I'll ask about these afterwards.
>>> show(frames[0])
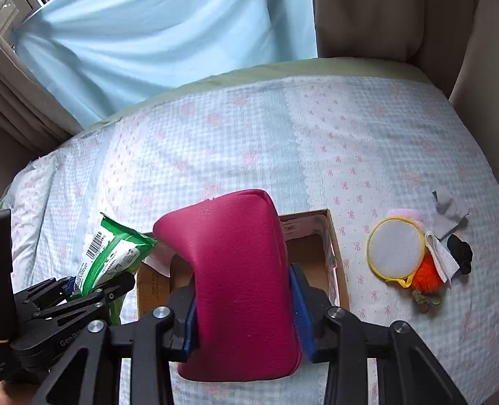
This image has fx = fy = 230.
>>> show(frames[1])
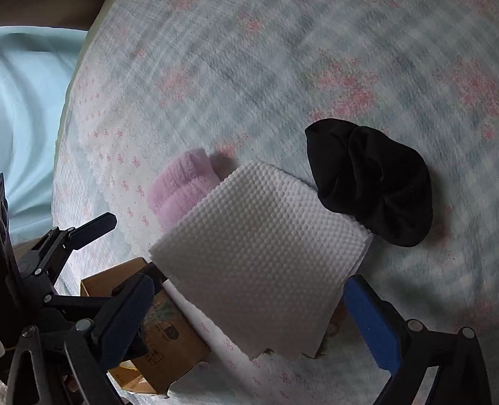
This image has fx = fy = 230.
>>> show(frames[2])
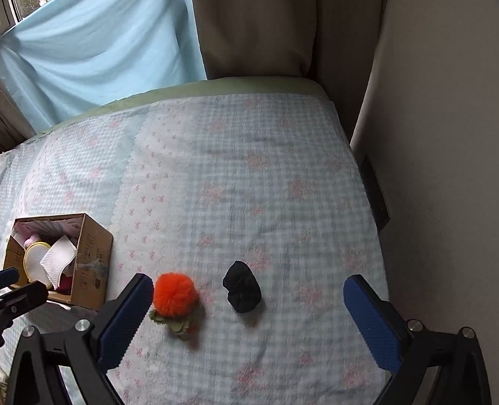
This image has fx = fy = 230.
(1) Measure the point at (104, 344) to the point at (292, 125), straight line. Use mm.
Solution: 550
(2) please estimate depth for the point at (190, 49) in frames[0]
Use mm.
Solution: 758
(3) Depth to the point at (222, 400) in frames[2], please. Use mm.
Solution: 242
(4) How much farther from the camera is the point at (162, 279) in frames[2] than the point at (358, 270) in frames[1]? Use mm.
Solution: 177
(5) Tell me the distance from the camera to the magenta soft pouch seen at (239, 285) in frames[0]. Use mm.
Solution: 91
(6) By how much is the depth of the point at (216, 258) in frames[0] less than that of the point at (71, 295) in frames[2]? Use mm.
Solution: 160
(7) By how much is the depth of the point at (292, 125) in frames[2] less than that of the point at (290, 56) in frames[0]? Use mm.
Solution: 289
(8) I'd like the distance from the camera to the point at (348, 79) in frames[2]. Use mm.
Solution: 615
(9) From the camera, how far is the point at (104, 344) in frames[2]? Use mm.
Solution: 58
